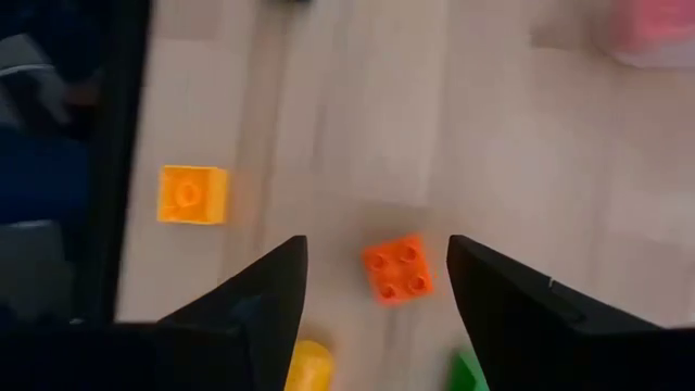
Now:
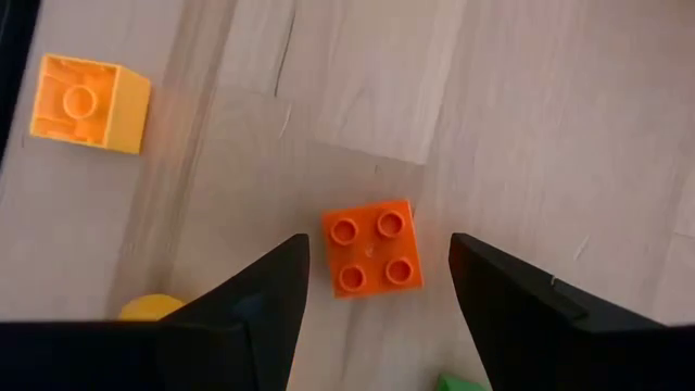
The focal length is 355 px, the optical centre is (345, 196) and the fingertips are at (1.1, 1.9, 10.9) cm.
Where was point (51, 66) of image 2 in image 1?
[167, 173]
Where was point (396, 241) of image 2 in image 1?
[413, 265]
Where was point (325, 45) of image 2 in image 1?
[345, 126]
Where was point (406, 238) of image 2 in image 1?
[419, 262]
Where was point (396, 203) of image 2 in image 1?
[410, 239]
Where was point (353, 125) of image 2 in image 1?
[372, 183]
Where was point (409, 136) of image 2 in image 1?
[413, 187]
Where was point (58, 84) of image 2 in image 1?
[171, 184]
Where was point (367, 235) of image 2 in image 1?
[392, 262]
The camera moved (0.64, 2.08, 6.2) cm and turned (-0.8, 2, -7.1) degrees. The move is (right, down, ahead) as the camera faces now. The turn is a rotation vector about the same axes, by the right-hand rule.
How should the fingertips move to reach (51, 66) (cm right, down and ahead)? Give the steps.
Match in image 1: (167, 173)
Lens distortion: small
Corrected for the turn = (167, 173) rotated by (0.8, -2, 7.1) degrees = (156, 145)
Disparity in x = 156 - 51 = 105 px
Pixels from centre = 156 - 345 = -189 px
Depth = (focal length * move right - pixels from centre * move ahead) / disparity = (355 * 0.64 - (-189) * 6.2) / 105 = (227.2 - (-1171.8)) / 105 = 1399 / 105 = 13.3 cm
Right of the camera ~ -11.2 cm
Down from the camera ~ -4.9 cm
From the fingertips = (right, down, depth) - fingertips = (-11.2, -4.9, 13.3) - (1.1, 1.9, 10.9) = (-12.3, -6.8, 2.4) cm
Between the fingers? no
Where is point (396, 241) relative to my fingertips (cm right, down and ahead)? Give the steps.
Match in image 1: (413, 265)
Lens distortion: small
Corrected for the turn = (413, 265) rotated by (0.8, -2, 7.1) degrees = (391, 267)
Disparity in y = 267 - 241 = 26 px
Pixels from centre = 267 - 196 = 71 px
Depth = (focal length * move down - pixels from centre * move ahead) / disparity = (355 * 2.08 - 71 * 6.2) / 26 = (738.4 - 440.2) / 26 = 298.2 / 26 = 11.5 cm
Right of the camera = (x - centre x) * depth / focal length = (396 - 345) * 11.5 / 355 = 1.7 cm
Down from the camera = (y - centre y) * depth / focal length = (241 - 196) * 11.5 / 355 = 1.5 cm
From the fingertips = (right, down, depth) - fingertips = (1.7, 1.5, 11.5) - (1.1, 1.9, 10.9) = (0.6, -0.4, 0.6) cm
Between the fingers? maybe
